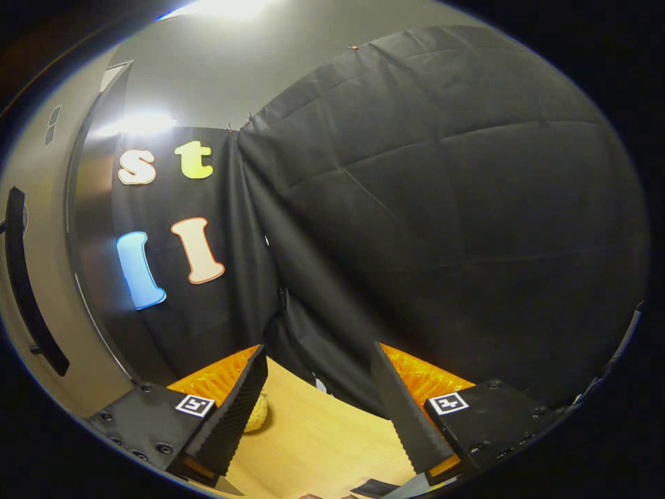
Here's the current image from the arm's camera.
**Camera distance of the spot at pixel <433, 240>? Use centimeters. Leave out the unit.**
49.5

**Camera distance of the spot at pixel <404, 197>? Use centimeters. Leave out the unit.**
51.9

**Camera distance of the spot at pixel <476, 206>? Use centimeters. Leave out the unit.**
41.2

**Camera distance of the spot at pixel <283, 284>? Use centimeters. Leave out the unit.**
98.4

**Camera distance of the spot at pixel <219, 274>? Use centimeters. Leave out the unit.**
82.5

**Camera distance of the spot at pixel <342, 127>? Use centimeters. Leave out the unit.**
59.3

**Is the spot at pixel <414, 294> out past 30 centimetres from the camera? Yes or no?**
yes

